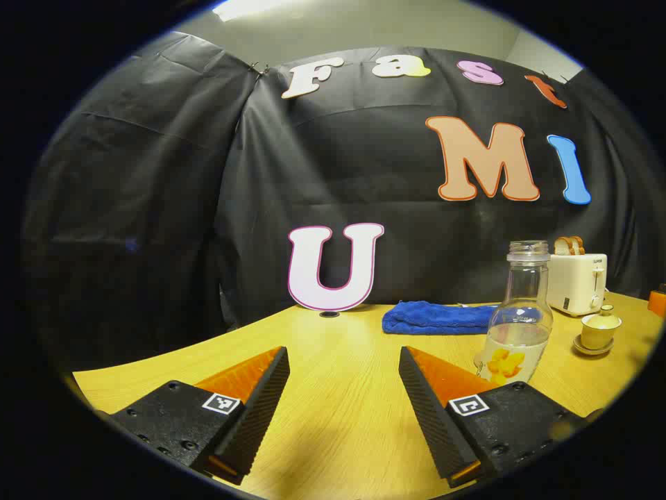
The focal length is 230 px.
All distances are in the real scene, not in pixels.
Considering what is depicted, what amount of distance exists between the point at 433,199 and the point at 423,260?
22.0 centimetres

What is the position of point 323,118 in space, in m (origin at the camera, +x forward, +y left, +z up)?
(0.744, 0.048, 0.595)

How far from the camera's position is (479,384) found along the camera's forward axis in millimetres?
69

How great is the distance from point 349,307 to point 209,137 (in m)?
0.991

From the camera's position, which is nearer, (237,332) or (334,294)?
(237,332)

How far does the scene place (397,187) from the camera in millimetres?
669

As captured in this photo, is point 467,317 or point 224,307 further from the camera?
point 224,307

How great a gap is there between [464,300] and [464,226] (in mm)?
265

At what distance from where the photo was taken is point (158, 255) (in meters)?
0.631

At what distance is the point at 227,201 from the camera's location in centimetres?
87.5

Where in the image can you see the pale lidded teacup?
(599, 329)

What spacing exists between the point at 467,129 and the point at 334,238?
0.655m

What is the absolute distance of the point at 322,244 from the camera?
75.7cm

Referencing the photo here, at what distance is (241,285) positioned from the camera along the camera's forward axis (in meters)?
0.862

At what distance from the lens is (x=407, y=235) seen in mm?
662

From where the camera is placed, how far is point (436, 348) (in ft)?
1.053

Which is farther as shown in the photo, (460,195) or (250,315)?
(250,315)

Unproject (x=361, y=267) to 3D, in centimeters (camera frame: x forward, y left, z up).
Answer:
(66.1, -8.4, -5.8)
